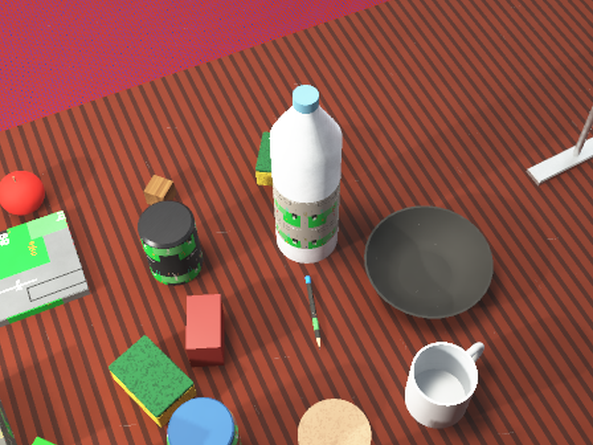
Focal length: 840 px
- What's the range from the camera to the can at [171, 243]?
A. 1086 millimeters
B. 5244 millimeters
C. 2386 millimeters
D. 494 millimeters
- A
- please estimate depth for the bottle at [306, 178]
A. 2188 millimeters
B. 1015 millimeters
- B
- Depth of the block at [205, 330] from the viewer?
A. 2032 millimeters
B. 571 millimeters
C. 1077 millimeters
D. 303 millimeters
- C
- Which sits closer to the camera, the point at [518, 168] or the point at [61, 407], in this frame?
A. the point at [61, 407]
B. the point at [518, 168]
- A
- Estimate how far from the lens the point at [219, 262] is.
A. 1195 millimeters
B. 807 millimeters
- A
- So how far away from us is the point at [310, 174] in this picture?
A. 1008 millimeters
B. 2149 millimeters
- A
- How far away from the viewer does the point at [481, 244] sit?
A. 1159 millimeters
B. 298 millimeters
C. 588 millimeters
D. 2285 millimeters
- A
